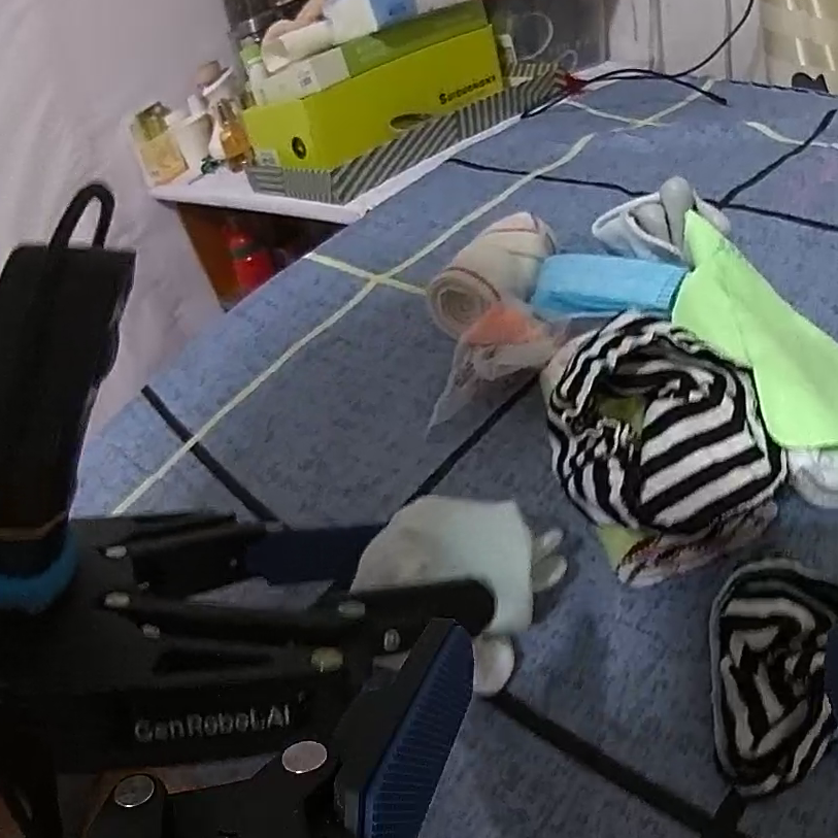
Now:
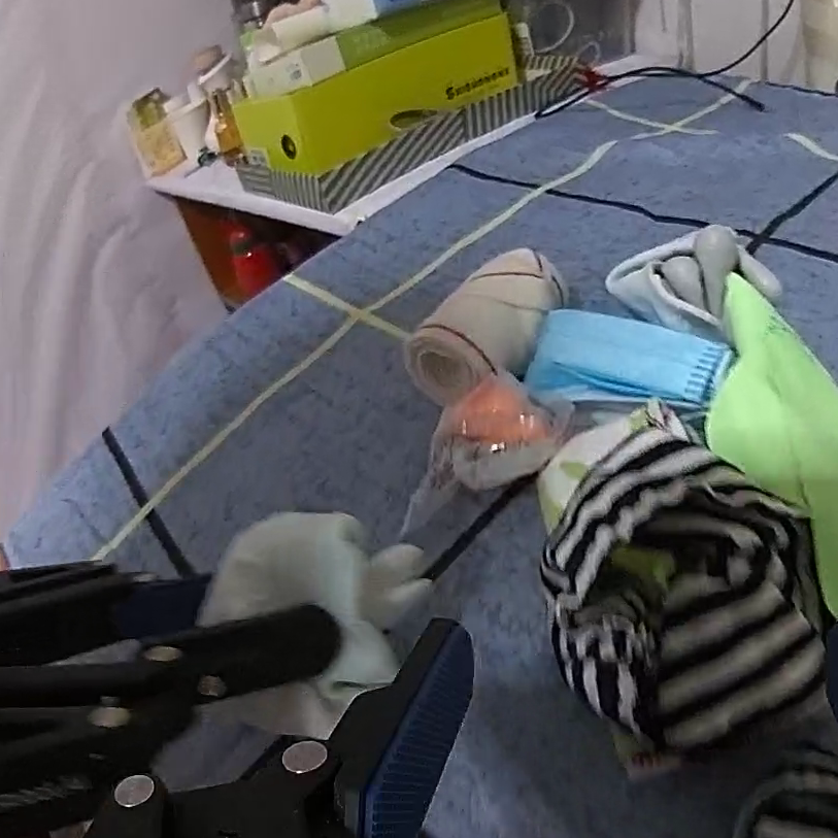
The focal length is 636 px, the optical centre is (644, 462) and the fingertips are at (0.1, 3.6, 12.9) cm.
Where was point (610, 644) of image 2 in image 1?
[602, 443]
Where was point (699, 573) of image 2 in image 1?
[667, 398]
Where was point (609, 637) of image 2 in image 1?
[602, 436]
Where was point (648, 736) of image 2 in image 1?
[635, 517]
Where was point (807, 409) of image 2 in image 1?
[753, 306]
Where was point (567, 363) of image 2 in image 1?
[563, 291]
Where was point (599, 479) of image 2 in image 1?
[591, 340]
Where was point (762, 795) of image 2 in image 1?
[729, 583]
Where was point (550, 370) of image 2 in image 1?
[549, 299]
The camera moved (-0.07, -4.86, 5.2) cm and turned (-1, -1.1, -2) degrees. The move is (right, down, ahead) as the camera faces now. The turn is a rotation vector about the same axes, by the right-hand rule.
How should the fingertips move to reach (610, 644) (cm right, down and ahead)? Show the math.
Same point in image 1: (602, 443)
Lens distortion: small
Corrected for the turn = (602, 443) rotated by (1, 1.1, 2) degrees = (615, 431)
Shift in y = 431 − 644 = -213 px
Pixels from centre = 431 − 462 = -31 px
Depth = (focal length × move down − pixels from centre × move ahead) ÷ shift = (636 × (-4.86) − (-31) × 5.2) ÷ (-213) = (-3090.96 − (-161.2)) ÷ (-213) = -2929.76 ÷ (-213) = 13.8 cm
Right of the camera ≈ -0.8 cm
Down from the camera ≈ 4.1 cm
From the fingertips = (right, down, depth) − fingertips = (-0.8, 4.1, 13.8) − (0.1, 3.6, 12.9) = (-0.9, 0.5, 0.9) cm
Between the fingers? maybe
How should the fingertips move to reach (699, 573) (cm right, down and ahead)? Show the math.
Same point in image 1: (667, 398)
Lens distortion: small
Corrected for the turn = (667, 398) rotated by (1, 1.1, 2) degrees = (682, 388)
Shift in y = 388 − 573 = -185 px
Pixels from centre = 388 − 462 = -74 px
Depth = (focal length × move down − pixels from centre × move ahead) ÷ shift = (636 × (-4.86) − (-74) × 5.2) ÷ (-185) = (-3090.96 − (-384.8)) ÷ (-185) = -2706.16 ÷ (-185) = 14.6 cm
Right of the camera = (x − centre x) × depth ÷ focal length = (699 − 644) × 14.6 ÷ 636 = 1.3 cm
Down from the camera = (y − centre y) × depth ÷ focal length = (573 − 462) × 14.6 ÷ 636 = 2.5 cm
From the fingertips = (right, down, depth) − fingertips = (1.3, 2.5, 14.6) − (0.1, 3.6, 12.9) = (1.2, -1.1, 1.7) cm
Between the fingers? no
